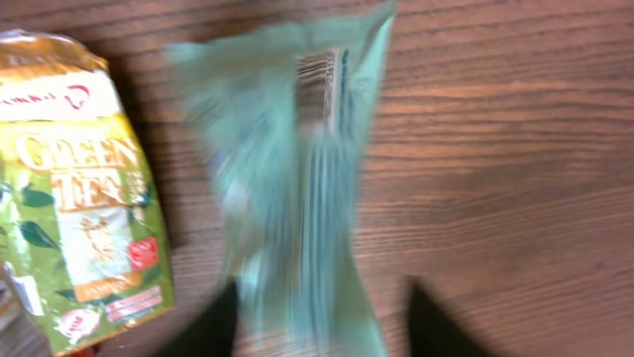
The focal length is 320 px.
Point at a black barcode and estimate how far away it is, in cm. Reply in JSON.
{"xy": [315, 79], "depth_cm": 16.4}
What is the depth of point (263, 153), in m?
0.176
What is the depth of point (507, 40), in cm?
17.0
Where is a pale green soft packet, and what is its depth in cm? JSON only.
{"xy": [282, 160], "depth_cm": 18.0}
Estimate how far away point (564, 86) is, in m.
0.187
